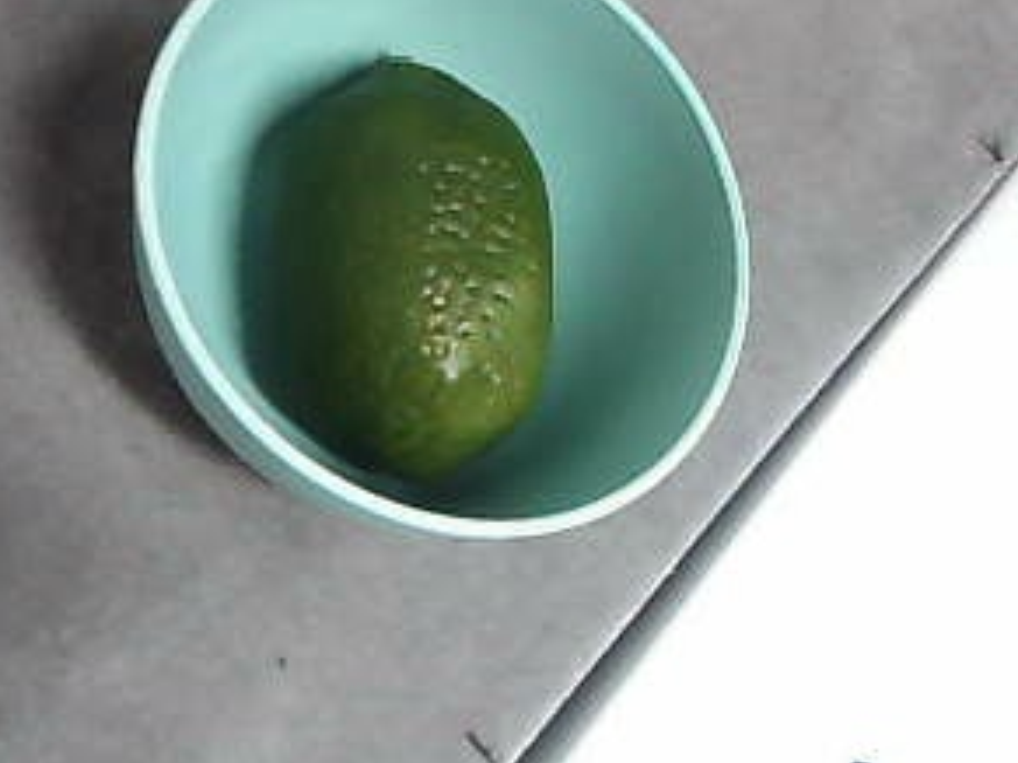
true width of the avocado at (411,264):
50 mm
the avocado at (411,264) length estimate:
81 mm
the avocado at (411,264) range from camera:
283 mm
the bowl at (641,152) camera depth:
324 mm
